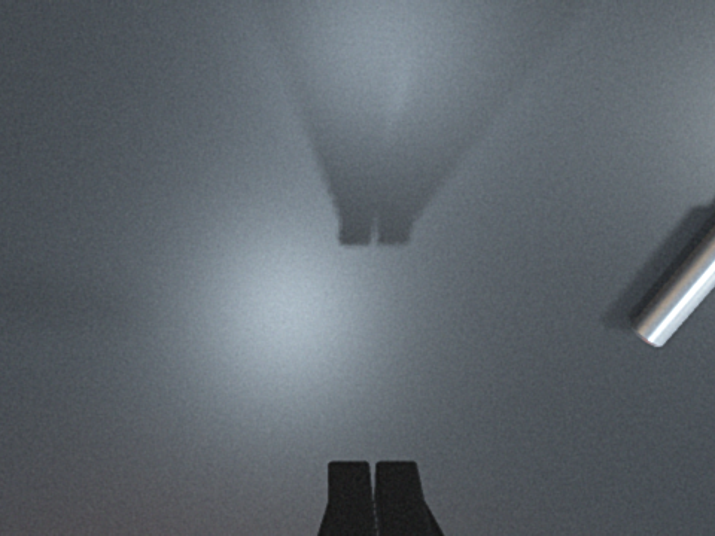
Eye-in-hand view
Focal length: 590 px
which farther the point at <392, 311> vs the point at <215, 36> ... The point at <392, 311>.
estimated depth of the point at <592, 101> ... 146 mm.
true distance the point at <592, 101> to the point at <392, 311> ... 73 mm.
camera depth of the point at <222, 155> ... 144 mm.
camera-to-point at <455, 313> distance ... 166 mm.
the point at <593, 192> depth estimate ... 155 mm.
range the point at <222, 155> to the point at <593, 192> ... 95 mm.
camera range to the point at <60, 305> ... 157 mm.
